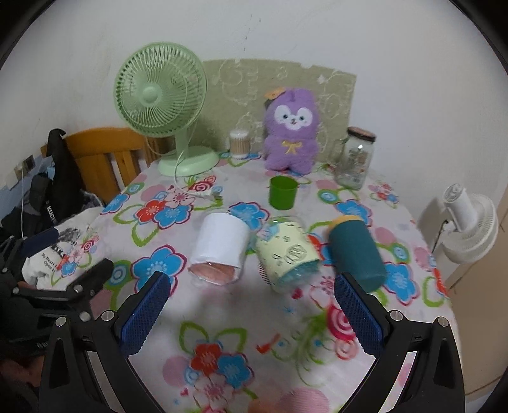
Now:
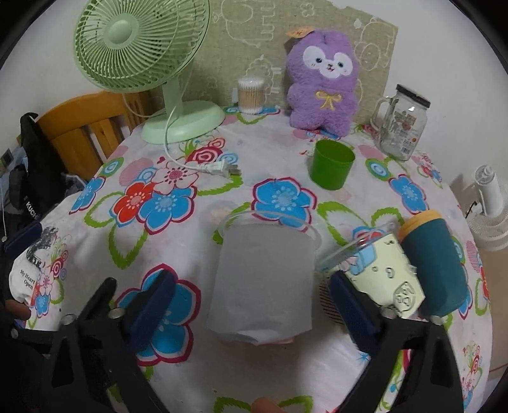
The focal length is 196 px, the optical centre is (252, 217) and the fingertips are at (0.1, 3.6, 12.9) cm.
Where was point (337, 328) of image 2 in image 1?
[268, 288]
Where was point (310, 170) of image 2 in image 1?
[269, 197]
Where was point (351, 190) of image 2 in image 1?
[298, 210]
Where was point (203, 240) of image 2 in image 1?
[193, 234]
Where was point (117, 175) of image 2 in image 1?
[139, 194]
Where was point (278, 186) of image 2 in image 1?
[245, 206]
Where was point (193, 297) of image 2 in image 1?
[182, 261]
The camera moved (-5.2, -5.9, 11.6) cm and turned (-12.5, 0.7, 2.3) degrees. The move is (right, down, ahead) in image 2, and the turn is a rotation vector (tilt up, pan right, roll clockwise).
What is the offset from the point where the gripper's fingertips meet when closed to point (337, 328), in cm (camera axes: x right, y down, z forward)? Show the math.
Same point in image 1: (268, 288)
Lens distortion: too large to triangulate
Estimated depth ≈ 13.4 cm
Right of the camera ≈ 7.2 cm
Down from the camera ≈ 9.3 cm
Offset = (right, down, depth) - fingertips = (7.2, 9.3, 13.4) - (0.1, 3.6, 12.9) = (7.1, 5.7, 0.5) cm
Between the fingers? no
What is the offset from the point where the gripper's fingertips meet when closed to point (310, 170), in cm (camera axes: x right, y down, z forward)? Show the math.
Same point in image 1: (269, 197)
Lens distortion: too large to triangulate
Estimated depth ≈ 25.3 cm
Right of the camera ≈ 7.8 cm
Down from the camera ≈ -6.4 cm
Offset = (right, down, depth) - fingertips = (7.8, -6.4, 25.3) - (0.1, 3.6, 12.9) = (7.7, -10.0, 12.4) cm
Between the fingers? no
